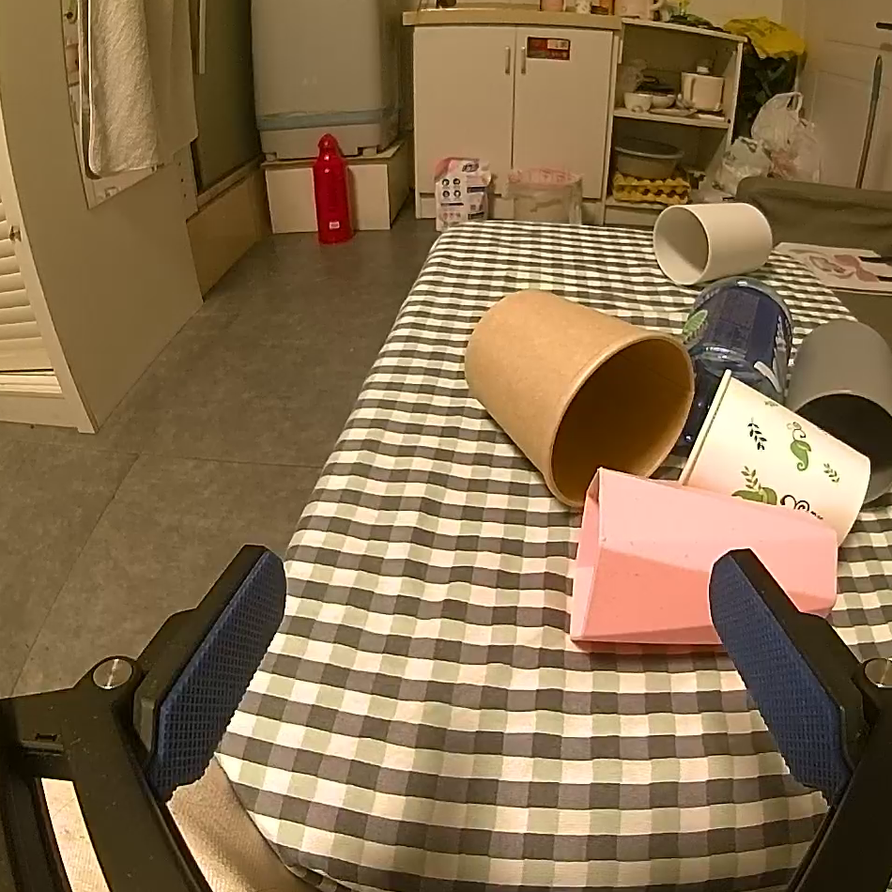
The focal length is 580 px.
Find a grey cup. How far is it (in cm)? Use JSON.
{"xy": [843, 382], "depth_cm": 24.8}
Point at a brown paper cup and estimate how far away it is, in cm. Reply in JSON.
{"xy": [608, 407], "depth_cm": 30.3}
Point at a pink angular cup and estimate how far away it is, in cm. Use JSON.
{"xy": [650, 539], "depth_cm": 18.1}
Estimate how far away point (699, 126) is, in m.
2.013
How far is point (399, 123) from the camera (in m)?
1.974
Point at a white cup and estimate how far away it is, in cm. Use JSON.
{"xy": [754, 450], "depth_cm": 22.3}
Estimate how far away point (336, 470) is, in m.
0.287
